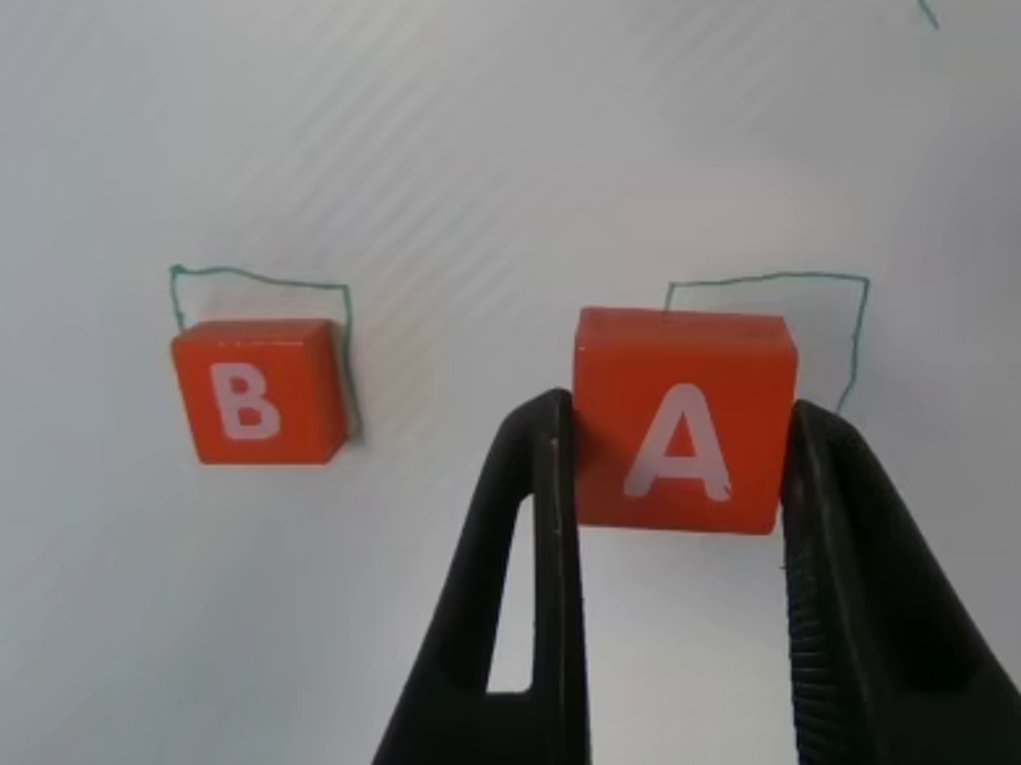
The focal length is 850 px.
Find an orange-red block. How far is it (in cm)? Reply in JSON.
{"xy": [254, 366], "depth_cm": 17.6}
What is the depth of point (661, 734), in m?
0.230
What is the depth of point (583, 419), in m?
0.118
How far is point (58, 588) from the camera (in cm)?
22.0
